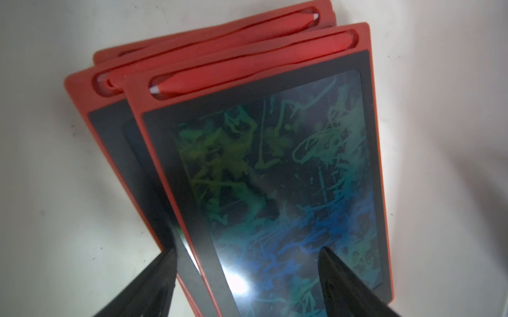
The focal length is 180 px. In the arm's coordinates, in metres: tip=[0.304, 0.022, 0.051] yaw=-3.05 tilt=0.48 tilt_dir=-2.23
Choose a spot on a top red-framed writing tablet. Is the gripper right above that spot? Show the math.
Top red-framed writing tablet: at (274, 178)
Where the gripper would land: (243, 243)
Error right in the picture ~ 0.018 m
Error up in the picture ~ 0.036 m
Picture right, in the arm's axes = (cos(yaw), sin(yaw)) = (cos(-3.05), sin(-3.05)) = (-0.996, -0.091)
Picture up, in the arm's axes = (-sin(yaw), cos(yaw)) = (0.091, -0.996)
Move = error right * picture right + error up * picture up = 0.018 * (-0.996, -0.091) + 0.036 * (0.091, -0.996) = (-0.015, -0.037) m
Goal = tip + move = (0.304, 0.022) + (-0.015, -0.037) = (0.289, -0.015) m
Length of the move = sqrt((-0.015)**2 + (-0.037)**2) = 0.040 m
Lined up (within 0.02 m)? 0.040 >= 0.02, so no
